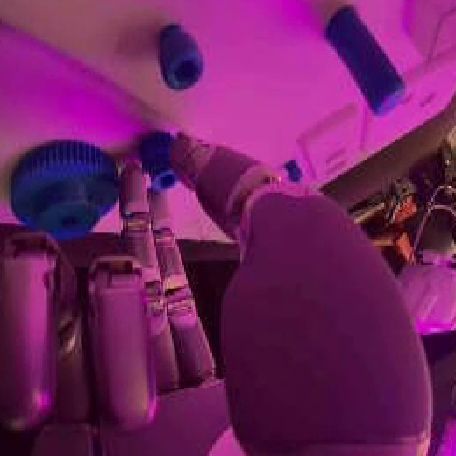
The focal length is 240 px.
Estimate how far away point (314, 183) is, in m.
0.28
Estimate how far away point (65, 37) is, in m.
0.05
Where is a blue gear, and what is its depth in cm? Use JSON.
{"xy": [64, 186], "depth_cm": 9.9}
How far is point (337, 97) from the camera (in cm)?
14.1
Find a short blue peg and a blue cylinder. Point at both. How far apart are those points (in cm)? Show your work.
Short blue peg: pixel (178, 55), depth ≈ 6.1 cm
Blue cylinder: pixel (367, 57), depth ≈ 6.9 cm
Difference in the image plane ≈ 7.0 cm
Depth difference = 6.9 - 6.1 = 0.8 cm
Total distance = sqrt(difference in the image plane^2 + depth difference^2) = sqrt(7.0^2 + 0.8^2) = 7.0 cm
